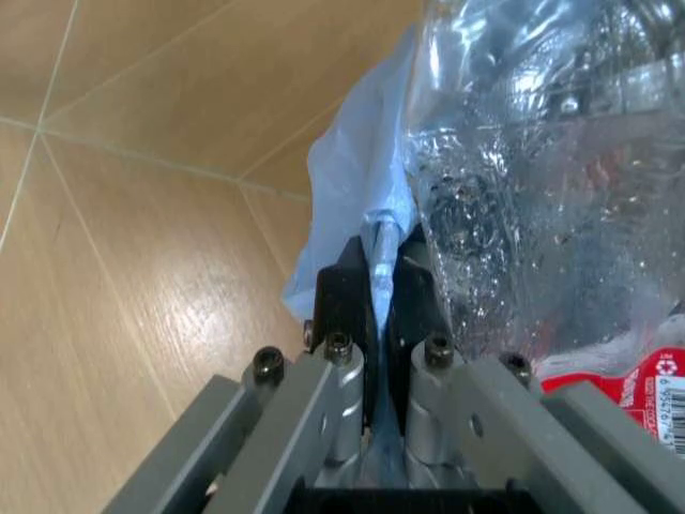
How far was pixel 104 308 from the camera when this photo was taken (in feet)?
1.005

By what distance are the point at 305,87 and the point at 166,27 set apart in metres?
0.151

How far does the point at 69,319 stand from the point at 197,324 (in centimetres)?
11.0

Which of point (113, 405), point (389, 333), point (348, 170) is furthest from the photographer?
point (113, 405)

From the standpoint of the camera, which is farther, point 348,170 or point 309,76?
point 309,76

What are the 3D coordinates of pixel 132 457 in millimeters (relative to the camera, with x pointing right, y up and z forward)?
(-177, -127, 293)

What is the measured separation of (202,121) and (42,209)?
15.5 cm

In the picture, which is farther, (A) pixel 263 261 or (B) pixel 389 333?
(A) pixel 263 261

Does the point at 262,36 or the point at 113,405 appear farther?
the point at 262,36

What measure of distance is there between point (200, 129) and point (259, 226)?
3.77 inches

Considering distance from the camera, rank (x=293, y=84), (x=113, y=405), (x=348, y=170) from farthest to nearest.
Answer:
(x=293, y=84), (x=113, y=405), (x=348, y=170)

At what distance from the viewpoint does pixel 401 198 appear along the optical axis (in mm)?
111

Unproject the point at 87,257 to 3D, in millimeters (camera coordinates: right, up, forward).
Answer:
(-229, 2, 311)

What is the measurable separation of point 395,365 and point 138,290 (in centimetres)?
29.5

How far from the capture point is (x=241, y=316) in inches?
12.66

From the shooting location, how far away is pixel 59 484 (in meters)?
0.284

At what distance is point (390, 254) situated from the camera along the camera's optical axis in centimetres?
10.1

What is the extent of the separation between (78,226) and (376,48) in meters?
0.329

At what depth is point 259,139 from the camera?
351 mm

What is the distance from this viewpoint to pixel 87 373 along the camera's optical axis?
29.7 cm

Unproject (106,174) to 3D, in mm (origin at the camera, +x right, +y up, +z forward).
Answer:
(-221, 61, 324)

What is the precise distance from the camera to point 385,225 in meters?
0.104

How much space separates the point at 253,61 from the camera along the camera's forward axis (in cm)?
36.3
